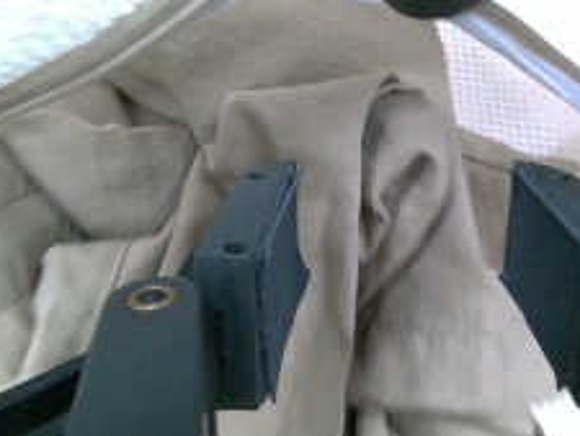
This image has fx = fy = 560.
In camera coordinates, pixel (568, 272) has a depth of 74 millimetres.
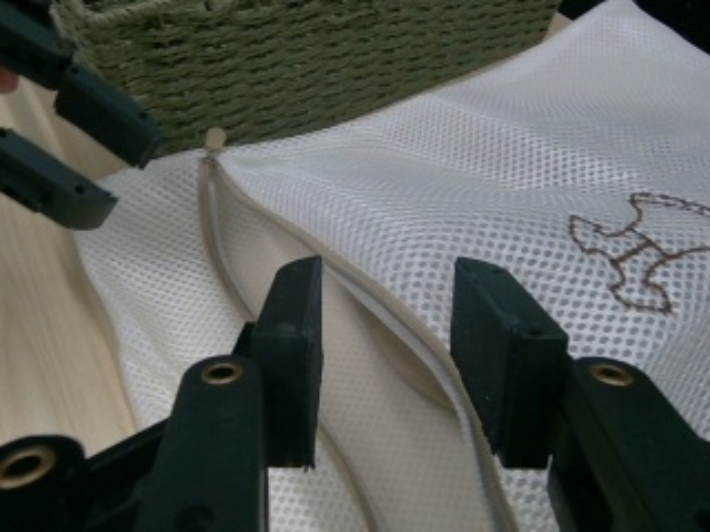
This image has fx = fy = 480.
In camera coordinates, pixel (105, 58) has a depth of 227 millimetres.
